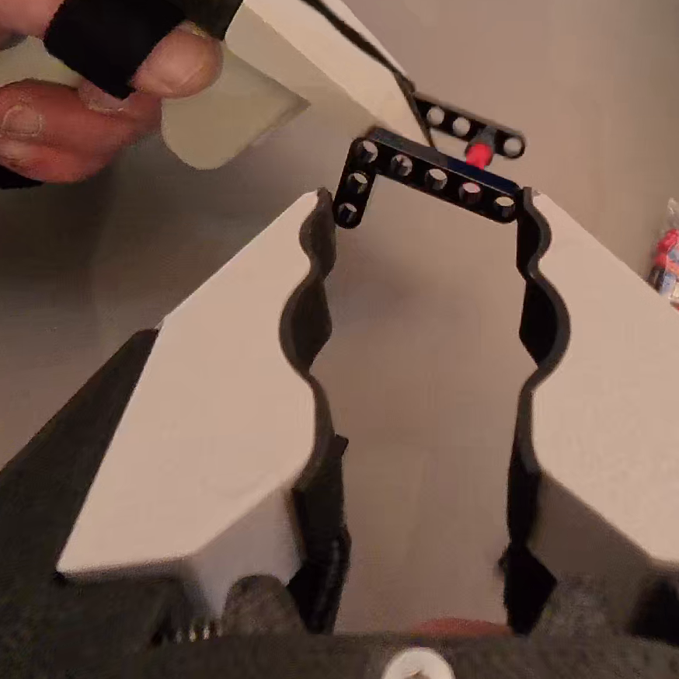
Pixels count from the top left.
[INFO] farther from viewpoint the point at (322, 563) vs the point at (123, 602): The point at (322, 563).
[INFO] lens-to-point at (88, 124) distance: 197 mm.
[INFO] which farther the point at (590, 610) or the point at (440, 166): The point at (440, 166).
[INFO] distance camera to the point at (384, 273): 231 mm.
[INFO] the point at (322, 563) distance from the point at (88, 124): 151 mm.
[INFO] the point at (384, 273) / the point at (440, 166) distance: 102 mm.
